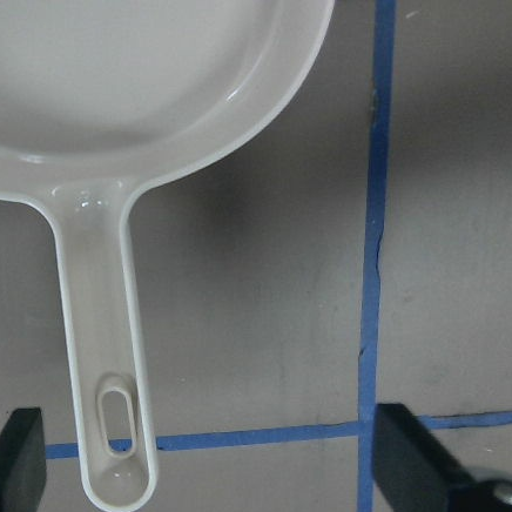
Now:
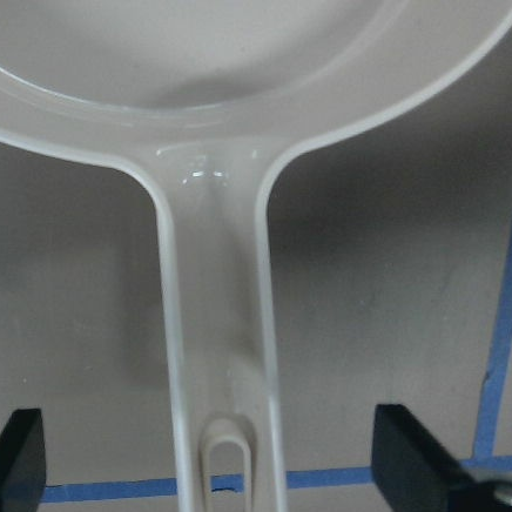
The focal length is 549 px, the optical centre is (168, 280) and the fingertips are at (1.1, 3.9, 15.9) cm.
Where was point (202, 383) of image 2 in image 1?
[97, 351]
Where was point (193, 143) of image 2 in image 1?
[79, 183]
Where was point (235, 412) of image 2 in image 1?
[121, 371]
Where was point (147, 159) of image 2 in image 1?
[45, 196]
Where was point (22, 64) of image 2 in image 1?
out of view
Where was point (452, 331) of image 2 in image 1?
[327, 316]
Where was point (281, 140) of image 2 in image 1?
[139, 177]
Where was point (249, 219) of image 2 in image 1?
[117, 235]
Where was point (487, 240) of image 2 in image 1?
[346, 242]
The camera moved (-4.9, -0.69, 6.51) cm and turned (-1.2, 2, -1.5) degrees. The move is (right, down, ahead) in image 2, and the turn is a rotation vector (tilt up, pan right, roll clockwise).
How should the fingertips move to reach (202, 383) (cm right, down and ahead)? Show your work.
Match in image 1: (97, 351)
Lens distortion: small
Without the rotation = (97, 351) rotated by (1.2, -2, 1.5) degrees = (76, 338)
Disparity in x = 76 - 202 = -126 px
Pixels from centre = 76 - 168 = -92 px
Depth = (focal length * move right - pixels from centre * move ahead) / disparity = (549 * (-4.9) - (-92) * 6.51) / (-126) = (-2690.1 - (-598.92)) / (-126) = -2091.18 / (-126) = 16.6 cm
Right of the camera = (x - centre x) * depth / focal length = (202 - 168) * 16.6 / 549 = 1.0 cm
Down from the camera = (y - centre y) * depth / focal length = (383 - 280) * 16.6 / 549 = 3.1 cm
Offset = (right, down, depth) - fingertips = (1.0, 3.1, 16.6) - (1.1, 3.9, 15.9) = (-0.1, -0.8, 0.7) cm
If I closed now, would that point be between the fingertips? maybe
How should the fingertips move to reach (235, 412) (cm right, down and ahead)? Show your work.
Match in image 1: (121, 371)
Lens distortion: small
Without the rotation = (121, 371) rotated by (1.2, -2, 1.5) degrees = (100, 358)
Disparity in x = 100 - 235 = -135 px
Pixels from centre = 100 - 168 = -68 px
Depth = (focal length * move right - pixels from centre * move ahead) / disparity = (549 * (-4.9) - (-68) * 6.51) / (-135) = (-2690.1 - (-442.68)) / (-135) = -2247.42 / (-135) = 16.6 cm
Right of the camera = (x - centre x) * depth / focal length = (235 - 168) * 16.6 / 549 = 2.0 cm
Down from the camera = (y - centre y) * depth / focal length = (412 - 280) * 16.6 / 549 = 4.0 cm
Offset = (right, down, depth) - fingertips = (2.0, 4.0, 16.6) - (1.1, 3.9, 15.9) = (0.9, 0.1, 0.7) cm
If I closed now, would that point be between the fingertips? maybe
